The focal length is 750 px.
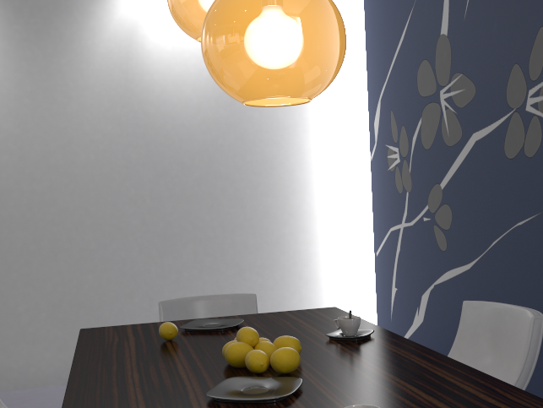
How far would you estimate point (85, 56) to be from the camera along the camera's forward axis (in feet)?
18.2

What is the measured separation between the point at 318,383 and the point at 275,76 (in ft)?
2.73

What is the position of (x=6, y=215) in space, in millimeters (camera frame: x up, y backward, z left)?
(-88, -5419, 1884)

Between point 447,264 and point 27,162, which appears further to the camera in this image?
point 27,162

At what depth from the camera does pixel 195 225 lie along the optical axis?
5.70 meters

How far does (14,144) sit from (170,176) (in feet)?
3.64

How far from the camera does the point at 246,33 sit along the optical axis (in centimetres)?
171

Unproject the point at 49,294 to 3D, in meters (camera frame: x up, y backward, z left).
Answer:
(-0.66, -5.48, 1.61)

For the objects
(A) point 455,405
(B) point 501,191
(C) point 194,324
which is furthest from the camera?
(B) point 501,191

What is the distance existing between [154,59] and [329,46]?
407 cm

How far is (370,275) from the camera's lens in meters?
5.99

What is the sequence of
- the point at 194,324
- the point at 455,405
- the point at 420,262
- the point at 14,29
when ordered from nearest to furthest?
the point at 455,405 < the point at 194,324 < the point at 420,262 < the point at 14,29

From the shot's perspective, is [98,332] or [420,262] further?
[420,262]

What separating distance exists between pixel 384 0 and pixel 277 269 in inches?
84.1

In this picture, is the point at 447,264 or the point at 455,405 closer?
the point at 455,405

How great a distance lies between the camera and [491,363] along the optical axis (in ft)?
9.94

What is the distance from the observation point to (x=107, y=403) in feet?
6.34

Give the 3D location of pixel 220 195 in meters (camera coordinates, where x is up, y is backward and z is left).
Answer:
(0.06, -5.74, 0.38)

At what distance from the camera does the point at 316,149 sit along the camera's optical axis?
5.90m

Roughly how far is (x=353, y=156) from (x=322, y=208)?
1.59 feet

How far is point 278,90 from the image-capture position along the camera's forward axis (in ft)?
5.81

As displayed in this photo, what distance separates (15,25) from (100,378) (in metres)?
3.90

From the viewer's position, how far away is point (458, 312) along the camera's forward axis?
170 inches
